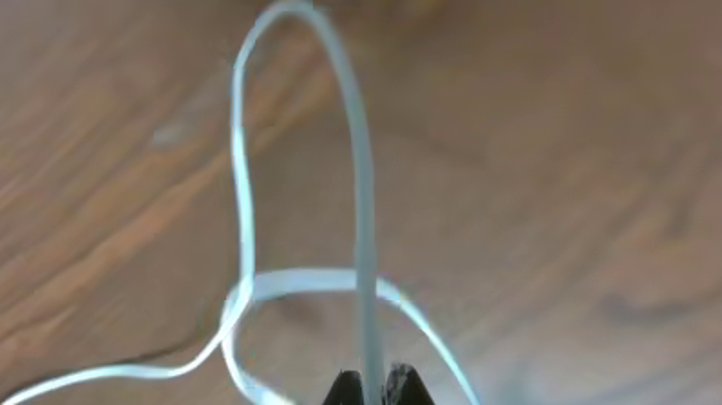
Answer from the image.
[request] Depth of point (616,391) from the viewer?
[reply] approximately 0.302 meters
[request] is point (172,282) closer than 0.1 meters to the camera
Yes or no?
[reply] no
